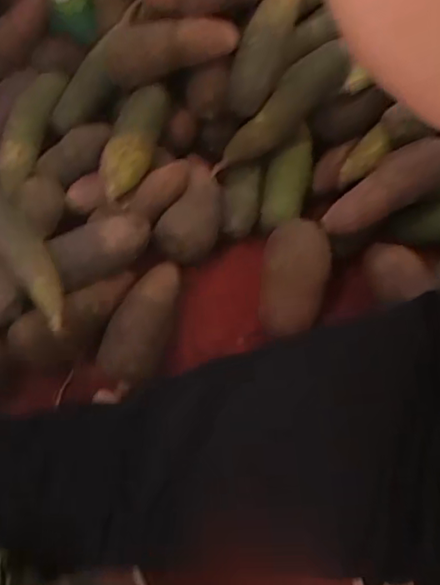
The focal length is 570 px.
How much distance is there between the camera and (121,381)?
661 millimetres

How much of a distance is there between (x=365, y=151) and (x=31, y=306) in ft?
1.563

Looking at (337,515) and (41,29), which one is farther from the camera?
(41,29)

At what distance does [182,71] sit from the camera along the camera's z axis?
2.575 feet

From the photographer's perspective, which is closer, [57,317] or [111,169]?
[57,317]

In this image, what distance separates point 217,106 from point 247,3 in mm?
131

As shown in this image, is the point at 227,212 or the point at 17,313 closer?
the point at 17,313

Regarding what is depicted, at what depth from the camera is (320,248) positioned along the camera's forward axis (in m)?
0.726

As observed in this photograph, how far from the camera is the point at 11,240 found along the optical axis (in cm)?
68.1

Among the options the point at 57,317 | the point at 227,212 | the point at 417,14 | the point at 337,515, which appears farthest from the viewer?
the point at 227,212

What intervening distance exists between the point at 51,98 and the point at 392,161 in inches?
19.34

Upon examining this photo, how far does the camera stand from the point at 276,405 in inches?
17.27

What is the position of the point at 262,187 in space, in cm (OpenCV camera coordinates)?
(5.7, -14.6, 81.4)

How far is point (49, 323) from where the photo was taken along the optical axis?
656 millimetres

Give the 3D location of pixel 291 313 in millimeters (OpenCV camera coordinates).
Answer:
(84, 26, 702)

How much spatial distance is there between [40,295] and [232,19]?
0.448 meters

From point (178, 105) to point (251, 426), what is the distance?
20.82 inches

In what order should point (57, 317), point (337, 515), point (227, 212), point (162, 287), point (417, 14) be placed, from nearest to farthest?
point (417, 14) < point (337, 515) < point (57, 317) < point (162, 287) < point (227, 212)

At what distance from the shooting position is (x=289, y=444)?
43.6 centimetres

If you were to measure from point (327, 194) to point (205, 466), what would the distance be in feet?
1.672

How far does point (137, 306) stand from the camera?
2.278 feet

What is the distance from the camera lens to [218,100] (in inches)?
31.91

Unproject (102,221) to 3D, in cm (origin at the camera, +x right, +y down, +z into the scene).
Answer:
(-14.8, -8.7, 70.9)
